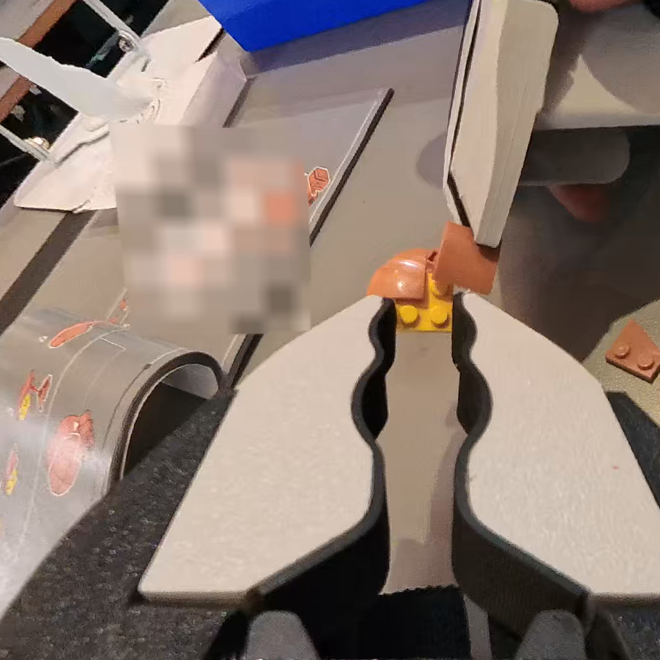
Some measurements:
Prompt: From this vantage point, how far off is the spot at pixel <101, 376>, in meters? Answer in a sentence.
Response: In camera coordinates, the spot at pixel <101, 376> has a depth of 0.243 meters.

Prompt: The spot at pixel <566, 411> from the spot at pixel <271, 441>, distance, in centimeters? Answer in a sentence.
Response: The spot at pixel <566, 411> and the spot at pixel <271, 441> sit about 4.9 centimeters from each other.

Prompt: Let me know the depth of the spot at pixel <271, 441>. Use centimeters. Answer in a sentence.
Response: The spot at pixel <271, 441> lies at roughly 8.5 centimeters from the camera.

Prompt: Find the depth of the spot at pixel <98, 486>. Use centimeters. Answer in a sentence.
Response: Seen from the camera, the spot at pixel <98, 486> lies at a depth of 22.6 centimeters.

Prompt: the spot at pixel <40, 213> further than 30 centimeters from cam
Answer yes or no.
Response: yes

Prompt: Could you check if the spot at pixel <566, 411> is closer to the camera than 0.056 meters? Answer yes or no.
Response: no

